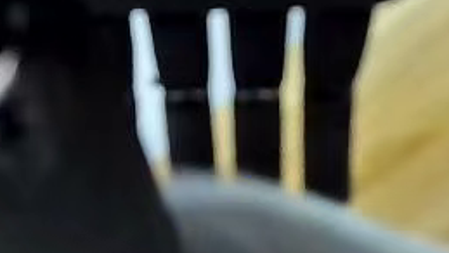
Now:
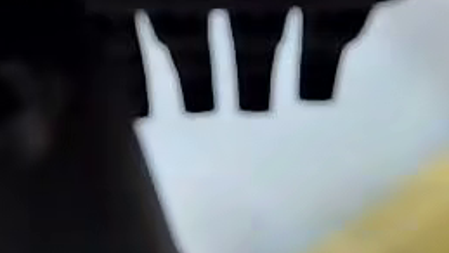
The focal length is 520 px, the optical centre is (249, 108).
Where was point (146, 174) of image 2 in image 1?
on the gripper
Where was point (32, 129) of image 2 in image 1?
on the gripper
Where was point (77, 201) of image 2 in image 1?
on the gripper
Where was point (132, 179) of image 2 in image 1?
on the gripper
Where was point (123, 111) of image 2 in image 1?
on the gripper
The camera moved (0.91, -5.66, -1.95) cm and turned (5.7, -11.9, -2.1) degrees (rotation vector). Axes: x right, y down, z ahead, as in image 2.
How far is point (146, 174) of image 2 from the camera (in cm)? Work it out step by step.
In image 1: it moves with the camera, so can't triangulate
Depth by eye ≈ 6.7 cm
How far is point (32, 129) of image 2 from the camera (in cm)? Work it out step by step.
In image 1: it moves with the camera, so can't triangulate
Depth by eye ≈ 5.1 cm
